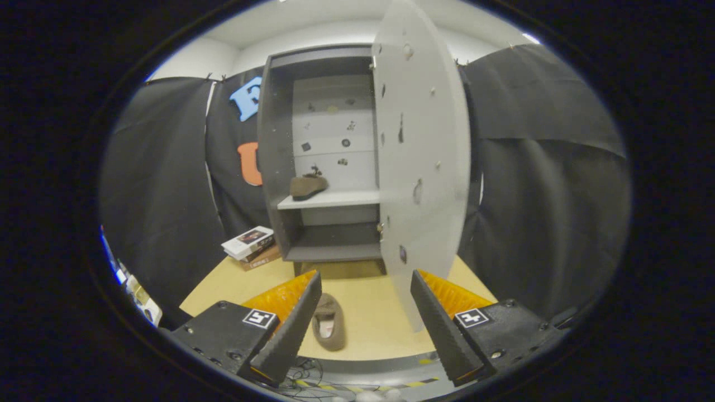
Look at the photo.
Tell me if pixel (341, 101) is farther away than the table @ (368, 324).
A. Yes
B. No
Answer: A. Yes
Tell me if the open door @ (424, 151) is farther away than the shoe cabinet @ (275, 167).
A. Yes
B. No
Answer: B. No
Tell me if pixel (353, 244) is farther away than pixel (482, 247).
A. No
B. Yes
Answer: A. No
